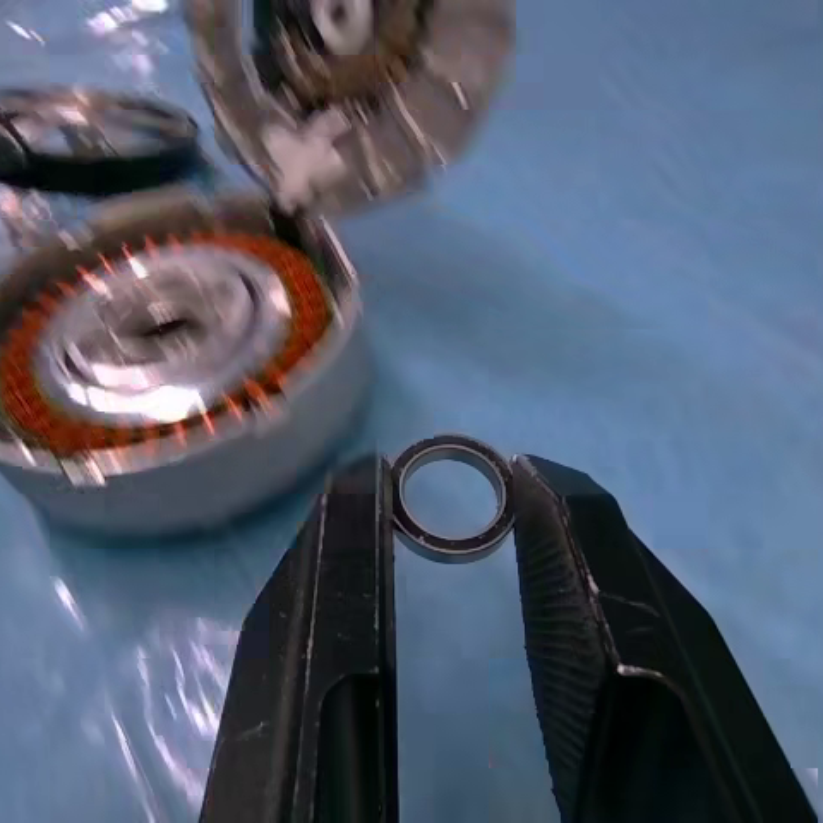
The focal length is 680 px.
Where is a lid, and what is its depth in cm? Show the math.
Location: (342, 98)
Edge pixels: (211, 107), (487, 107)
Apparent size = 487 − 211 = 276 px
Real size ≈ 6.7 cm
Depth = focal length × real size / apparent size = 680 × 6.7 / 276 = 16.5 cm
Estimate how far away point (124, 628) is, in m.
0.146
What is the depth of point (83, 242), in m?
0.185
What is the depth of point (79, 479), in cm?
13.6
